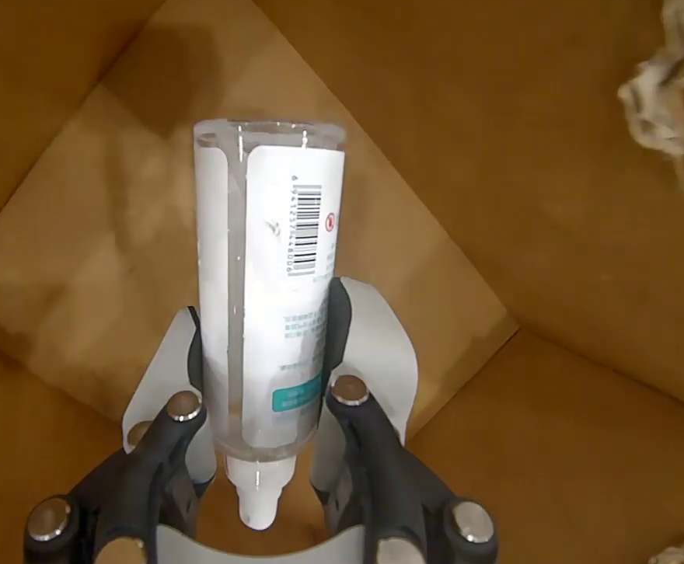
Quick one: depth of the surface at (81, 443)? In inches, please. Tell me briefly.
The z-distance from the camera to the surface at (81, 443) is 7.0 inches.
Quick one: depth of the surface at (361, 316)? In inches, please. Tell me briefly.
The z-distance from the camera to the surface at (361, 316) is 3.8 inches.
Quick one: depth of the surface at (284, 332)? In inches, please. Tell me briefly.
The z-distance from the camera to the surface at (284, 332) is 3.7 inches.
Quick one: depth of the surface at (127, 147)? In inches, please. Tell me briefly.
The z-distance from the camera to the surface at (127, 147) is 7.0 inches.
